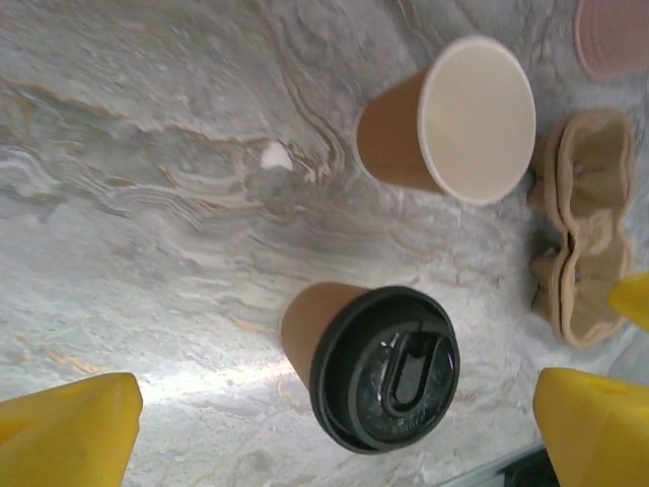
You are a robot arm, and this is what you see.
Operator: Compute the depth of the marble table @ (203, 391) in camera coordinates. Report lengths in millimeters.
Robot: About 257mm.
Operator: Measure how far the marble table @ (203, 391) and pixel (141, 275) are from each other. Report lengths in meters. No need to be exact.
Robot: About 0.09m.
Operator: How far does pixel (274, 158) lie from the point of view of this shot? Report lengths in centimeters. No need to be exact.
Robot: About 26cm.
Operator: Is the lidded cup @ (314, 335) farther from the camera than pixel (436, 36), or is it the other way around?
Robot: Pixel (436, 36).
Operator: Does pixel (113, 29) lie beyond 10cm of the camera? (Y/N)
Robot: Y.
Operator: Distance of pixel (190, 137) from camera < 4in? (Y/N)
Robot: N.
